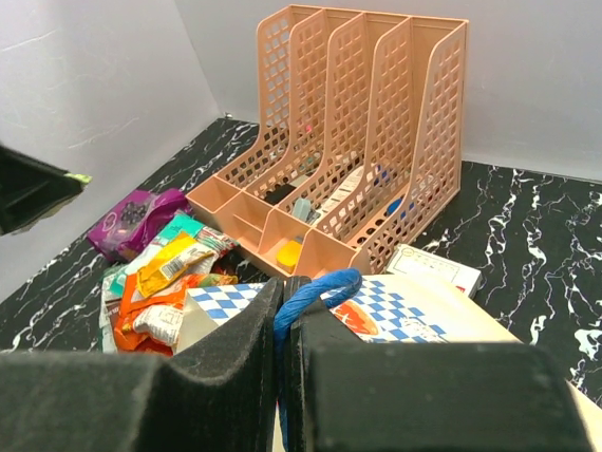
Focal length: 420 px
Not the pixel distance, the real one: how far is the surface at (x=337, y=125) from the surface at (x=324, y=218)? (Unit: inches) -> 6.5
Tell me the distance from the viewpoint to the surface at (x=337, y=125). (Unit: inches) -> 25.8
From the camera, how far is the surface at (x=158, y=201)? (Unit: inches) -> 27.7
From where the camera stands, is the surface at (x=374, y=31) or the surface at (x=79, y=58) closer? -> surface at (x=374, y=31)
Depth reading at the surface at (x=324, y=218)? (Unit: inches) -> 23.0
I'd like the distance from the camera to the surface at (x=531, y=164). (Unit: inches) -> 27.1
